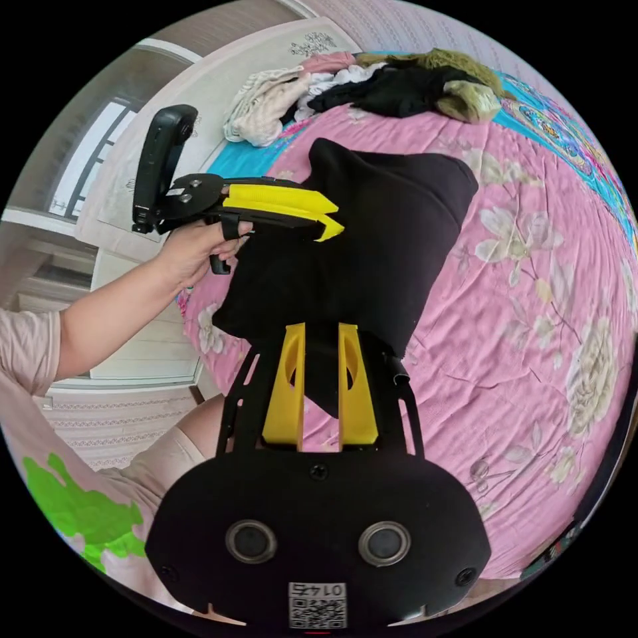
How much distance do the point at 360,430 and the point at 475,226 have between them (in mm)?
261

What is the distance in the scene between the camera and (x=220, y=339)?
33.2 cm

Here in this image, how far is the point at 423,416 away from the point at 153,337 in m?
1.325

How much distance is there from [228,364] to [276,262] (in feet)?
0.680

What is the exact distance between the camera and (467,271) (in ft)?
0.558

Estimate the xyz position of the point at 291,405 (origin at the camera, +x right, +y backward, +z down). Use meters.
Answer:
(-0.011, -0.069, 0.032)

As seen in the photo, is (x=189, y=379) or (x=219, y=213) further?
(x=189, y=379)

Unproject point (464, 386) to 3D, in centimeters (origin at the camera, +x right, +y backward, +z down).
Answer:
(16.0, -16.3, 6.8)

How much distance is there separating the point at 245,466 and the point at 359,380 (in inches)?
2.22

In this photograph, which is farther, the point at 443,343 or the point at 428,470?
the point at 443,343

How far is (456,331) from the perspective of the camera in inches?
6.79

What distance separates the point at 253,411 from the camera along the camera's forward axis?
6.6 centimetres

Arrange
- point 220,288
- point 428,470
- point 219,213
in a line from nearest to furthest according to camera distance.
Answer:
point 428,470, point 219,213, point 220,288

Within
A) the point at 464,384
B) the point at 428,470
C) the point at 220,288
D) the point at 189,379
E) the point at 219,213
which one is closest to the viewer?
the point at 428,470

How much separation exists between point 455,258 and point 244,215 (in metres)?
0.226

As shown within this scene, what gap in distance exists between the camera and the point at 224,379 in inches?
12.93

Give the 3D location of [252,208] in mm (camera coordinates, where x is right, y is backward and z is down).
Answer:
(-55, -129, -95)

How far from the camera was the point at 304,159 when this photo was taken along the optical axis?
0.980 ft

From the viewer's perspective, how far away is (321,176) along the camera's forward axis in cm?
24.8

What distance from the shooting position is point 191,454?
0.834ft

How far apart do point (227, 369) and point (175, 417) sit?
3.732 ft

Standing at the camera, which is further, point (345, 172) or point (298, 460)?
point (345, 172)

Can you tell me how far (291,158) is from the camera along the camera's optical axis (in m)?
0.320
